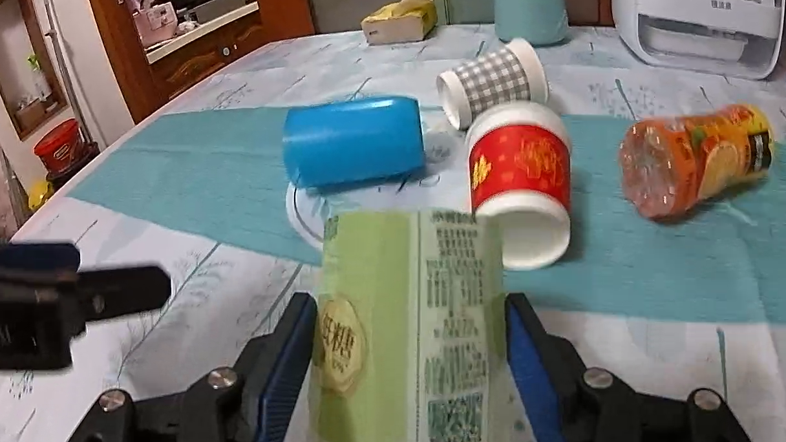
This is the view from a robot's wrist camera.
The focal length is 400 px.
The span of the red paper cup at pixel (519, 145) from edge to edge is 55 mm.
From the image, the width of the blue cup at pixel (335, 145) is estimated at 61 mm.
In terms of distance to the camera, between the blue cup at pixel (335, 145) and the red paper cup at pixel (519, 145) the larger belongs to the blue cup.
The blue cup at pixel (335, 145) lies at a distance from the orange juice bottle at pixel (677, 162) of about 224 mm.
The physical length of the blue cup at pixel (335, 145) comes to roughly 100 mm.
